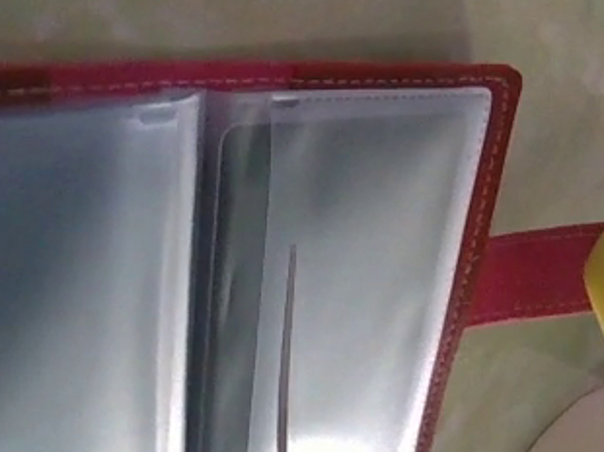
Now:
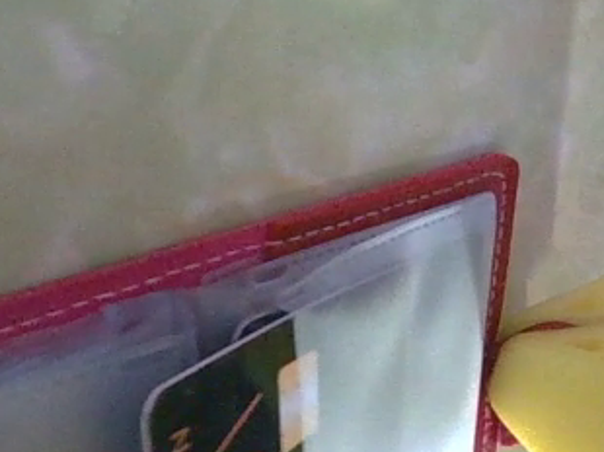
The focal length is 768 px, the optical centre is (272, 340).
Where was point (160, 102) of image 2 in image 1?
out of view
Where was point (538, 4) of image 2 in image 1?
out of view
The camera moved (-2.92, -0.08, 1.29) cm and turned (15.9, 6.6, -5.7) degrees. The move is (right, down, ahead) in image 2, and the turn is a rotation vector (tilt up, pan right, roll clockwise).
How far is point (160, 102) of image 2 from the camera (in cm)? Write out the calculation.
Match in image 1: out of view, so can't triangulate
Depth ≈ 8.1 cm
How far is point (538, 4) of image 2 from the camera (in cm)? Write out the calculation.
Match in image 1: out of view, so can't triangulate
Depth ≈ 12.6 cm
